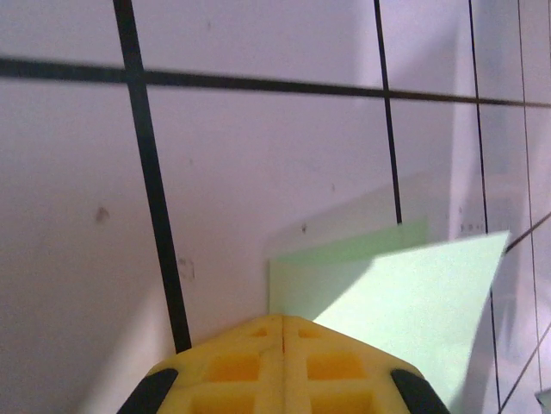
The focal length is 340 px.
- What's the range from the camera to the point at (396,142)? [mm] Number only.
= 141
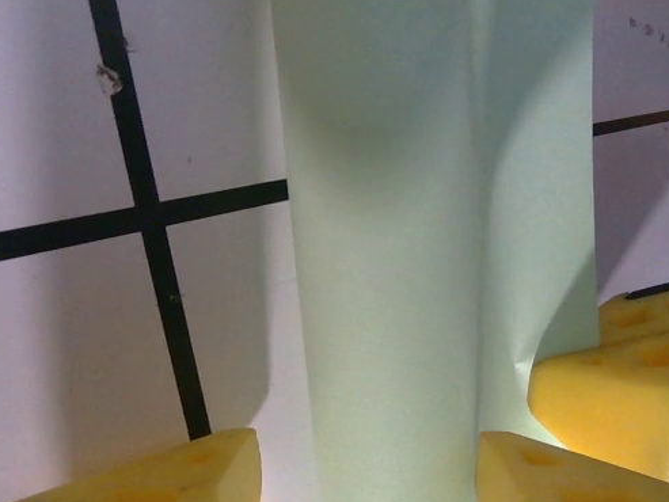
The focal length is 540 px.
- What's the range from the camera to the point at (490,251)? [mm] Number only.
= 120
